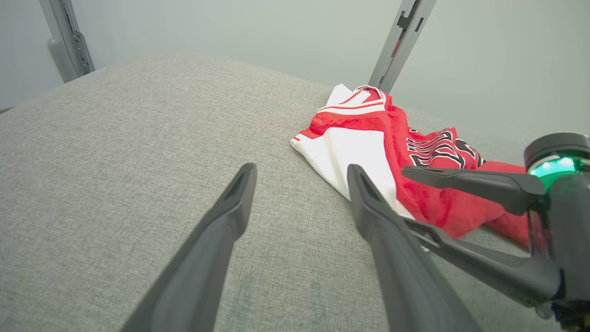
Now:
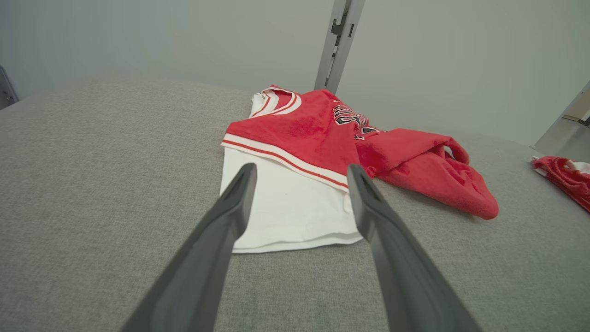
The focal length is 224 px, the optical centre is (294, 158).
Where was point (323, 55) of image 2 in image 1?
[383, 50]
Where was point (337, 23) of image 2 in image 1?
[405, 15]
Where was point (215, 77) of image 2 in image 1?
[270, 62]
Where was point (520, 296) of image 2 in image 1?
out of view
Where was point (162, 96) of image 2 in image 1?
[228, 77]
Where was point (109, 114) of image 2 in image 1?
[182, 89]
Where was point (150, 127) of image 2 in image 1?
[220, 107]
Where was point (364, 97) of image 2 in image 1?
[421, 97]
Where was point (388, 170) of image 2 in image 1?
hidden
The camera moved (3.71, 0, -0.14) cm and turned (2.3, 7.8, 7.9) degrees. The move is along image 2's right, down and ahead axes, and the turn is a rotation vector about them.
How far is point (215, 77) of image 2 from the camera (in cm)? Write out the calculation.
Match in image 1: (270, 62)
Lens distortion: small
Corrected for the turn = (270, 62) rotated by (-2.3, -7.8, -7.9) degrees = (227, 76)
Parallax in x = 227 - 215 = 12 px
Pixels from centre = 227 - 294 = -67 px
Depth = (focal length * move right - pixels from centre * move ahead) / parallax = (224 * 3.71 - (-67) * (-0.14)) / 12 = (831.04 - 9.38) / 12 = 821.66 / 12 = 68.5 cm
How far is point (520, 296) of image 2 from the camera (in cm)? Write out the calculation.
Match in image 1: out of view, so can't triangulate
Depth ~ 18.7 cm
